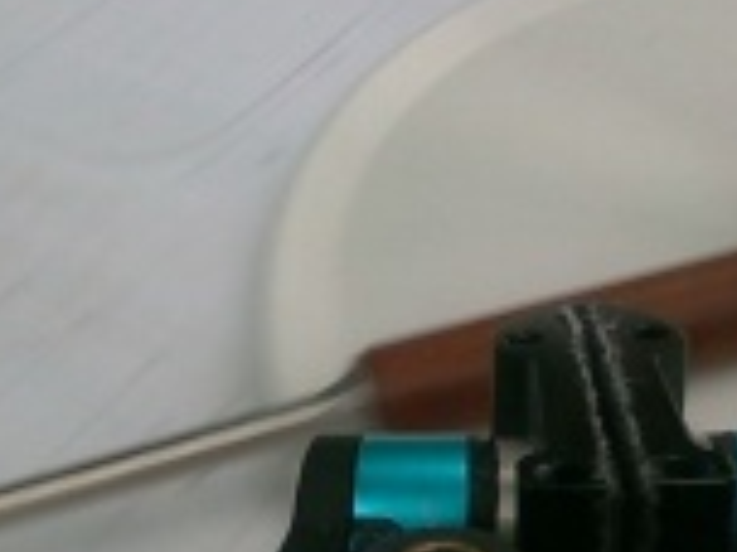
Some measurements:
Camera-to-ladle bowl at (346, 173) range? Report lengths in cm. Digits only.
not in view
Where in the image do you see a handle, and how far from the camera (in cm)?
(729, 292), 16.2 cm
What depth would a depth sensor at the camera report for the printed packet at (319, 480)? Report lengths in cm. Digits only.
not found
